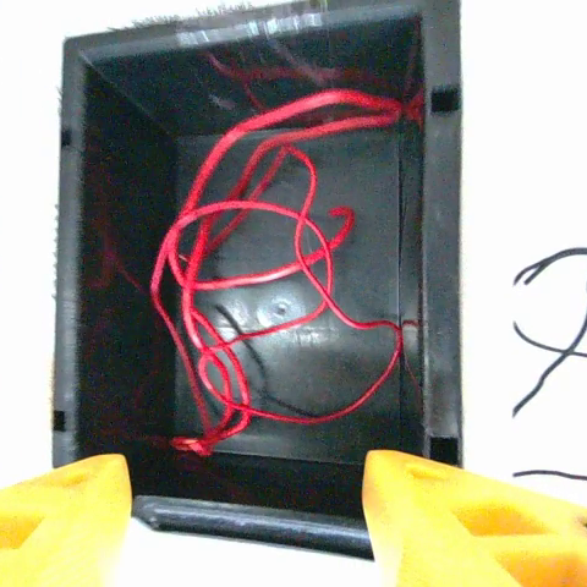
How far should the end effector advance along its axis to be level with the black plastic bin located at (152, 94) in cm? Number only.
12.0
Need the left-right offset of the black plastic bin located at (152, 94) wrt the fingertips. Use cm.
left: 3.3
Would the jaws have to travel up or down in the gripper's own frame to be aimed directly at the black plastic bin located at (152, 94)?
up
